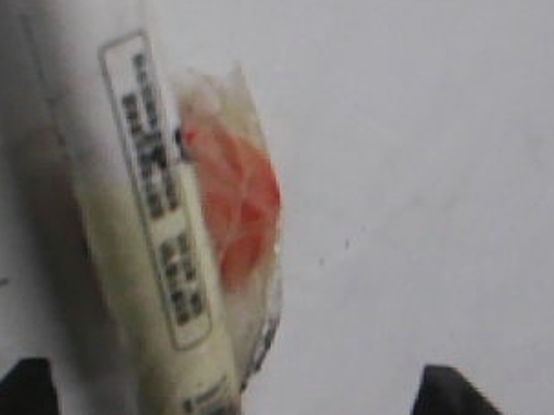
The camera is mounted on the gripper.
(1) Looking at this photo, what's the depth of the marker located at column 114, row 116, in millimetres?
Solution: About 105 millimetres.
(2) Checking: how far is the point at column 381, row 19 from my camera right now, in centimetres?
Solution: About 14.6 centimetres.
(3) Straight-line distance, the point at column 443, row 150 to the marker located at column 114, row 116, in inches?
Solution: About 3.1 inches.
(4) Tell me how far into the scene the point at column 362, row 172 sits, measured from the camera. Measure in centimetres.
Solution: About 16.0 centimetres.
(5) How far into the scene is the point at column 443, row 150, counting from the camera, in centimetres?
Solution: About 16.7 centimetres.
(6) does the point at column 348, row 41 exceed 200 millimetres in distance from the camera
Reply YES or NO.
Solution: NO.
